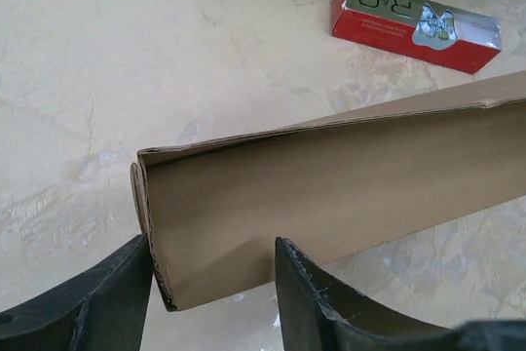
1. How far in front of the tool tip does the box at (434, 32) sit along the approach axis, ignoring sideways offset?
~31.3 cm
2. Could you work out how far sideways the hand must move to line up with the box at (434, 32)?
right by 23.0 cm
